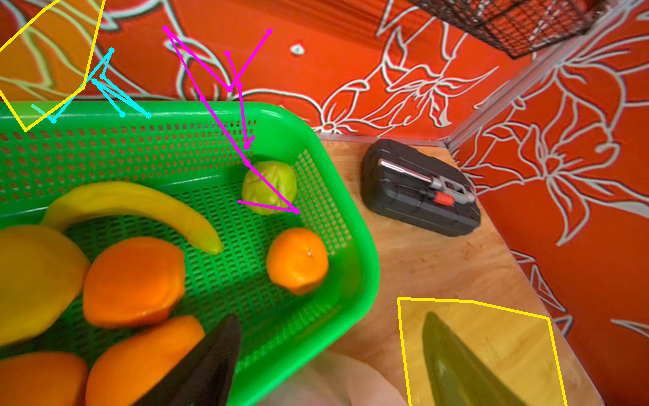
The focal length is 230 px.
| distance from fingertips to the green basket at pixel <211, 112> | 25.3 centimetres. |
